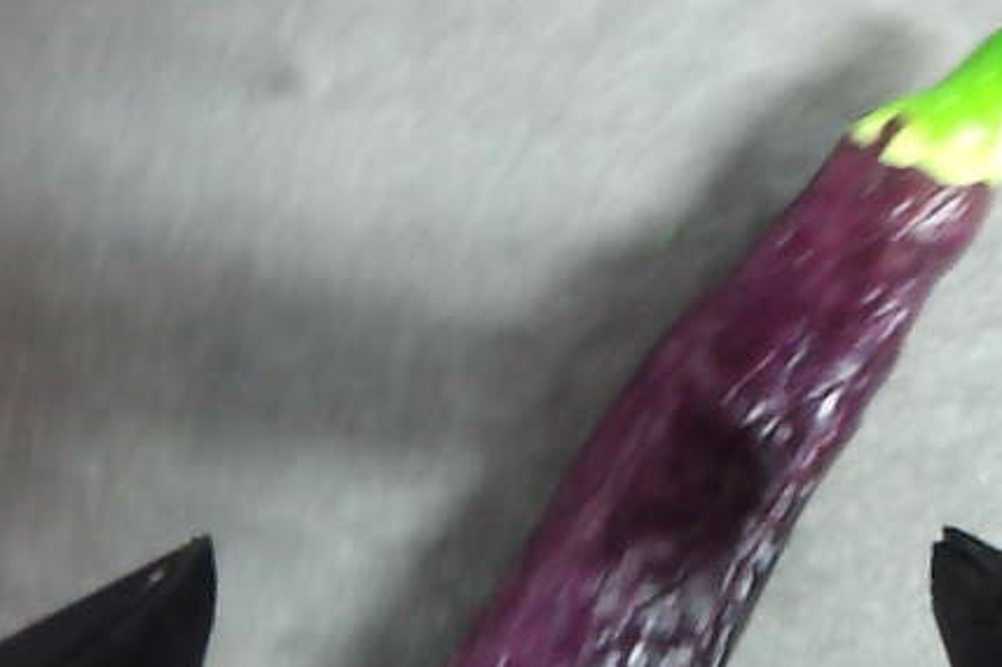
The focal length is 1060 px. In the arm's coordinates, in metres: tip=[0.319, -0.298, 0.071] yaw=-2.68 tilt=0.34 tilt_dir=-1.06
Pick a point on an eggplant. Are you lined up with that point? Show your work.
Eggplant: at (689, 544)
Spot straight below the gripper: (581, 525)
Offset right in the picture ≈ 0.017 m
Offset up in the picture ≈ -0.003 m
Picture right, in the arm's axes = (cos(yaw), sin(yaw)) = (cos(-2.68), sin(-2.68)) = (-0.895, -0.445)
Picture up, in the arm's axes = (-sin(yaw), cos(yaw)) = (0.445, -0.895)
Move = offset right * picture right + offset up * picture up = 0.017 * (-0.895, -0.445) + (-0.003) * (0.445, -0.895) = (-0.017, -0.005) m
New position = tip + move = (0.319, -0.298) + (-0.017, -0.005) = (0.302, -0.303) m
Length of the move = sqrt((-0.017)^2 + (-0.005)^2) = 0.018 m
Lined up (within 0.02 m)? 0.018 < 0.02, so yes
